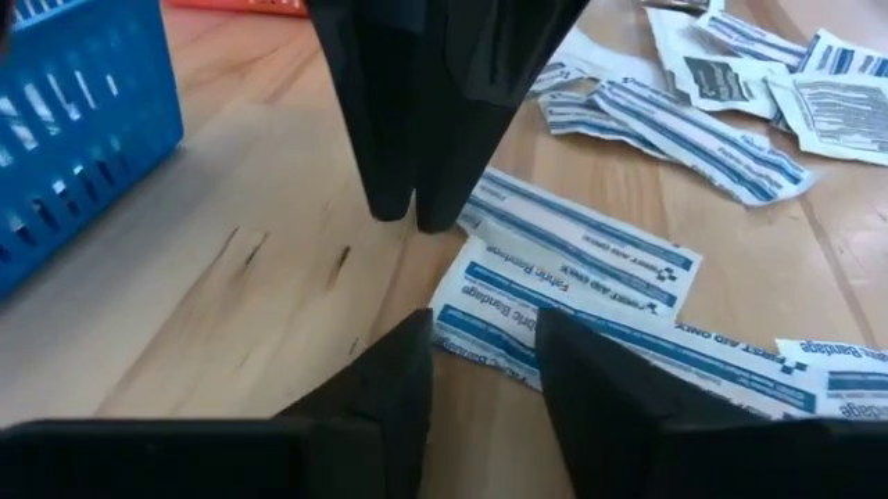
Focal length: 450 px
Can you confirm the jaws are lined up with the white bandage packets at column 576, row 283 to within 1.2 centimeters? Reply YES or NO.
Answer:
NO
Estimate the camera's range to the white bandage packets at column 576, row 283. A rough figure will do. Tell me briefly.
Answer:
Depth: 12 centimeters.
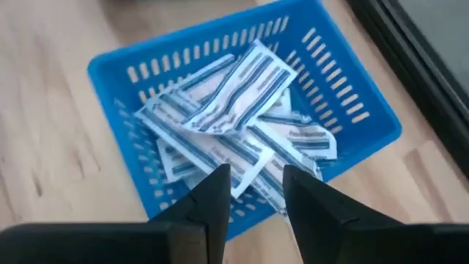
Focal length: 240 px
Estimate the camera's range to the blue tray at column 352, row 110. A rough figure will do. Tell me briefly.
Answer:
Depth: 17 centimeters.
